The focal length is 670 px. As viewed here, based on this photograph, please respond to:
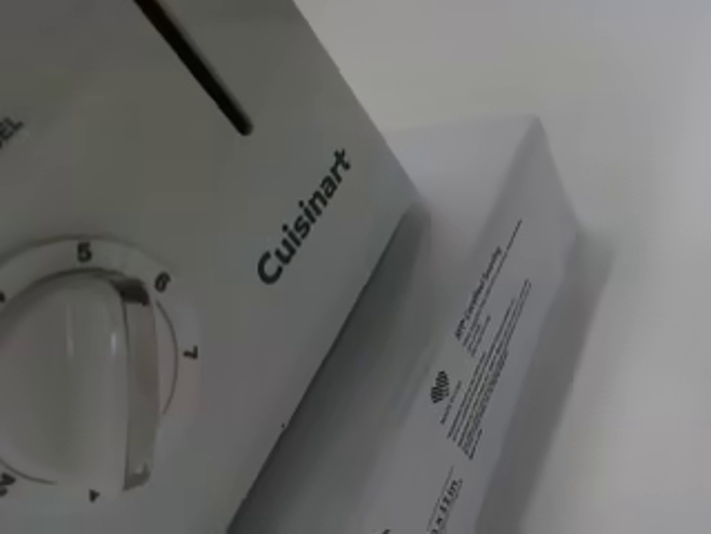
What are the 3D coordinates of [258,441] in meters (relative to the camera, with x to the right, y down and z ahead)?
(-0.023, 0.040, 0.155)

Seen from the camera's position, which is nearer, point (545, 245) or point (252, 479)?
point (252, 479)

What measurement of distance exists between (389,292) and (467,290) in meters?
0.02

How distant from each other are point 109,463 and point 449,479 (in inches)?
3.44

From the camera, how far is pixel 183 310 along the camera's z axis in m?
0.14

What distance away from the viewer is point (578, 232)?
243 millimetres

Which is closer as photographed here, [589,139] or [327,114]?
[327,114]

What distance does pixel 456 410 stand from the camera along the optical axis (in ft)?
0.58

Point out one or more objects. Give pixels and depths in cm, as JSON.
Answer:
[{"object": "round white dial", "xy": [72, 372], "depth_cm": 11.9}]

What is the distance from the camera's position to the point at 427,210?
20.5cm

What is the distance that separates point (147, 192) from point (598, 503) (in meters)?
0.14

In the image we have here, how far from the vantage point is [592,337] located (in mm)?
212

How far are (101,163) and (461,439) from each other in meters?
0.11

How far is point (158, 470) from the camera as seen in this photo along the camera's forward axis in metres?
0.14

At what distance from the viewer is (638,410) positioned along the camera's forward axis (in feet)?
0.62

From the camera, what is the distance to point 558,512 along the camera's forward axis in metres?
0.18

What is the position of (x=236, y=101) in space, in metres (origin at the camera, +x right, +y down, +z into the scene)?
(-0.027, -0.037, 0.150)

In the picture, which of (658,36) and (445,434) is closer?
(445,434)
